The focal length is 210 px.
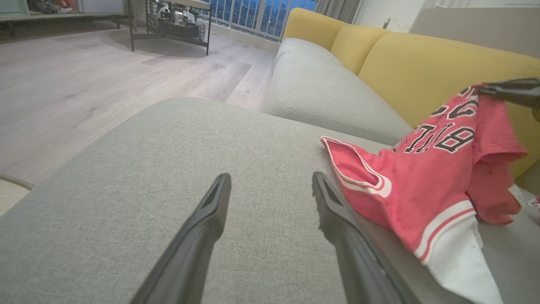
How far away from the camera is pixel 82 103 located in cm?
90.7

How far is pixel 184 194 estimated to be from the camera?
0.749ft

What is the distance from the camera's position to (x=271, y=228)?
218 millimetres

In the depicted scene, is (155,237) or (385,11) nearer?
(155,237)

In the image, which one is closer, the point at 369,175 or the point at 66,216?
the point at 66,216

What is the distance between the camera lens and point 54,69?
1.085 metres

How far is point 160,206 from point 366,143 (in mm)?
406

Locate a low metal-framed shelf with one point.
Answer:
[191,4]

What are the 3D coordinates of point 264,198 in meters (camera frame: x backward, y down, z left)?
(-0.246, 0.063, 0.004)

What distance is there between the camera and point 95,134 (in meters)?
0.776

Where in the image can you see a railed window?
[261,14]

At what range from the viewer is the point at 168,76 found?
4.486ft

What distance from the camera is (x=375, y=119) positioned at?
2.199 ft

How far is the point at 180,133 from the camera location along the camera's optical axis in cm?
32.3

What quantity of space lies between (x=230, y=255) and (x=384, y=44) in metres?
1.431

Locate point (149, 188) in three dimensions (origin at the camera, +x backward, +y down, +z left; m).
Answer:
(-0.226, 0.047, 0.131)

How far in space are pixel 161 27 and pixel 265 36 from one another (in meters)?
1.556

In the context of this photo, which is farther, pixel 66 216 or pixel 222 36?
pixel 222 36

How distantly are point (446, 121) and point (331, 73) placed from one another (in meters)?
0.798
